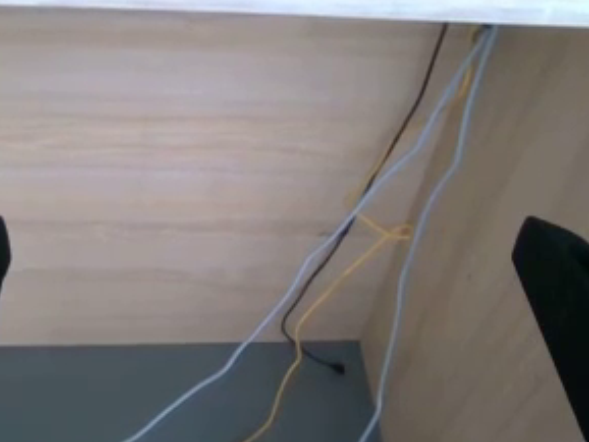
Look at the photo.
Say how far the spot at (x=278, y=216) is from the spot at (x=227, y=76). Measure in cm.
28.8

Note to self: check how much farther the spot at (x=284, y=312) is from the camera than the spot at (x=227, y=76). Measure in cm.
39.0

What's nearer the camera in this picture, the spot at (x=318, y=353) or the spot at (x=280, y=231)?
spot at (x=280, y=231)

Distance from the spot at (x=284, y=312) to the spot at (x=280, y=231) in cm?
23.3

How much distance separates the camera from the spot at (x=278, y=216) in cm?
115.6

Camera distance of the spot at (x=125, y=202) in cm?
108.5

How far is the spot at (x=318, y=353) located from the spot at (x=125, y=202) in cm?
54.6

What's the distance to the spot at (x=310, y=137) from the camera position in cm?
105.0

